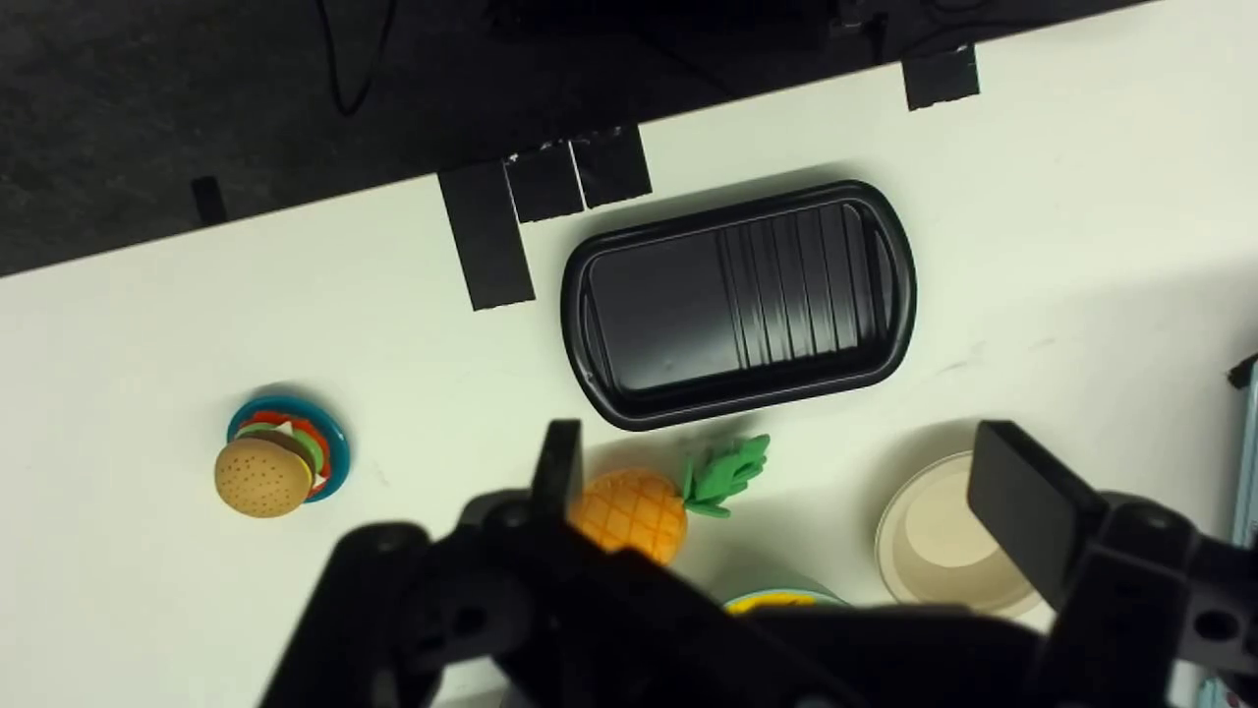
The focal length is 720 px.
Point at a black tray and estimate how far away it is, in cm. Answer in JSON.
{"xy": [663, 305], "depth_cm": 55.1}
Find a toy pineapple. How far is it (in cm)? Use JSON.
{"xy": [633, 513], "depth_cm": 53.4}
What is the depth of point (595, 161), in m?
0.529
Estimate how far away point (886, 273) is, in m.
0.536
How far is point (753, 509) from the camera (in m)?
0.606
